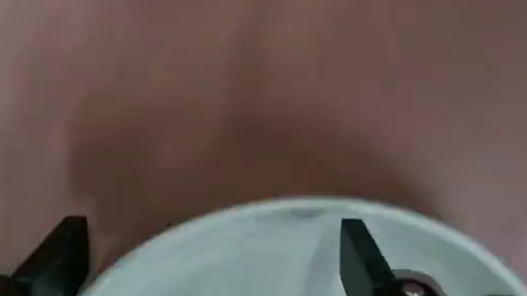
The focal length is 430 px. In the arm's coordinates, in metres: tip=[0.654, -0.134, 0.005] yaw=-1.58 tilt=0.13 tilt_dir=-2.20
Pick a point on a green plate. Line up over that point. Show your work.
Green plate: pixel (260, 288)
Going straight down, the gripper lands at: (216, 224)
Gap right in the picture ≈ 0.015 m
Gap up in the picture ≈ -0.024 m
Picture right, in the arm's axes = (cos(yaw), sin(yaw)) = (cos(-1.58), sin(-1.58)) = (-0.009, -1.000)
Picture up, in the arm's axes = (-sin(yaw), cos(yaw)) = (1.000, -0.009)
Move = gap right · picture right + gap up · picture up = 0.015 · (-0.009, -1.000) + (-0.024) · (1.000, -0.009) = (-0.024, -0.015) m
New position = tip + move = (0.654, -0.134) + (-0.024, -0.015) = (0.630, -0.149) m
Length of the move = √((-0.024)² + (-0.015)²) = 0.028 m
Lined up already (within 0.02 m)? 0.028 ≥ 0.02, so no
